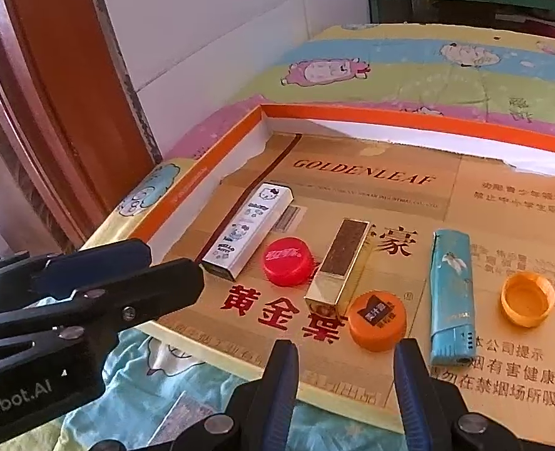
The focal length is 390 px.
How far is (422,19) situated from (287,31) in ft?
4.481

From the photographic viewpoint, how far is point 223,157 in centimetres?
32.0

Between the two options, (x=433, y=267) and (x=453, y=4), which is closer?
(x=433, y=267)

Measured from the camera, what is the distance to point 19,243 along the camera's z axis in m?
0.613

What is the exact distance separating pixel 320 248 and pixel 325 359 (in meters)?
0.075

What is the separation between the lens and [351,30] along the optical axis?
0.632 m

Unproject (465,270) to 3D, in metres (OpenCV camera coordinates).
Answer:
(0.100, 0.023, 0.187)

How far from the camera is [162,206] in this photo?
0.272 metres

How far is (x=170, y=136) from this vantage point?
0.413 m

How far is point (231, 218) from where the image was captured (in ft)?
0.924

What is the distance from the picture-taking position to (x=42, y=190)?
0.377 meters

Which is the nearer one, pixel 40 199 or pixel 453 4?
pixel 40 199

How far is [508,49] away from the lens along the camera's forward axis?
1.523ft

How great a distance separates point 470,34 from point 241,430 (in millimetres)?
670

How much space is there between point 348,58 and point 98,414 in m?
0.509

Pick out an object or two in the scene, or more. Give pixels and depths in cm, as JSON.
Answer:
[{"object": "upturned yellow cap", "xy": [527, 299], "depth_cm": 16.8}, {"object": "teal lighter", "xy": [452, 296], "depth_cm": 17.6}]

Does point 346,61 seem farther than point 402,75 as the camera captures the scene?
Yes

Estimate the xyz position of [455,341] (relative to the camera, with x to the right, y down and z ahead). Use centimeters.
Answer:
(8.2, 5.4, 15.9)
